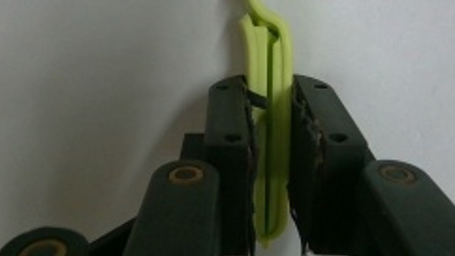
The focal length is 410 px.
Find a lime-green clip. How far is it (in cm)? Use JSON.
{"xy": [266, 32], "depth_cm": 8.8}
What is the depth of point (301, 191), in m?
0.08
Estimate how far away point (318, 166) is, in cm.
7.2
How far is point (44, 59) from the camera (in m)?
0.11
